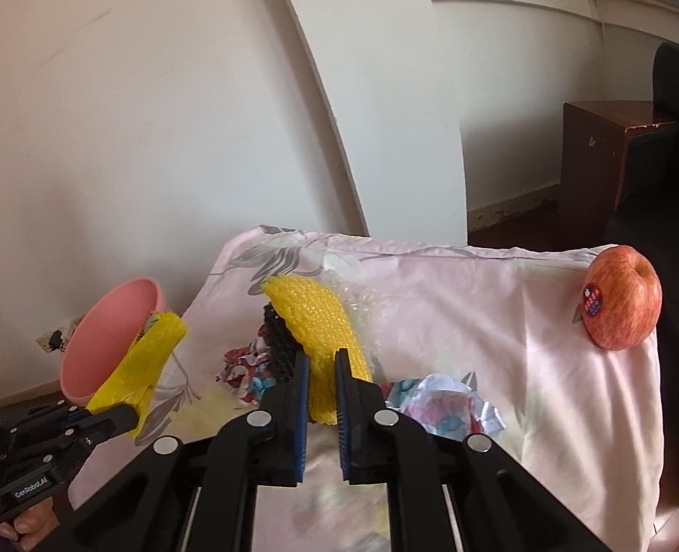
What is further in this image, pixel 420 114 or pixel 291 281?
pixel 420 114

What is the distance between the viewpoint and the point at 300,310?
0.135 meters

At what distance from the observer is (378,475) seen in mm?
65

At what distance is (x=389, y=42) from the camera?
453 mm

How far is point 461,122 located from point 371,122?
1.463 feet

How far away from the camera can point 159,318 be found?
0.547ft

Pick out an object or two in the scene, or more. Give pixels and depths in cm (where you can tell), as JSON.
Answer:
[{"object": "bench", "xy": [492, 302], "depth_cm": 24.6}, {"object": "apple", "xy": [623, 297]}, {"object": "yellow foam net", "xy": [319, 331]}]

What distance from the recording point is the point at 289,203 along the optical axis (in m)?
0.752

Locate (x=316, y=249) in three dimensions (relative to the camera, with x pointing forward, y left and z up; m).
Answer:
(0.353, 0.027, 0.031)

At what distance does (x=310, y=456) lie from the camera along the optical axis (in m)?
0.198

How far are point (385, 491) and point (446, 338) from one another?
0.437ft

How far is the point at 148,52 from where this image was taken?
1.399ft

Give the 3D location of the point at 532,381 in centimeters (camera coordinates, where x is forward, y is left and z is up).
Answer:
(18.6, -14.6, -7.8)

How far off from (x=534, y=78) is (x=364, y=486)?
1.201 meters

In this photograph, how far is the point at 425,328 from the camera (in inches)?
10.06

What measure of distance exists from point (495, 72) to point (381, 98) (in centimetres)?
54.6

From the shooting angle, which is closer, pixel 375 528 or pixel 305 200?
pixel 375 528

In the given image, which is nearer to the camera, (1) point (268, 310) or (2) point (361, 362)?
(2) point (361, 362)
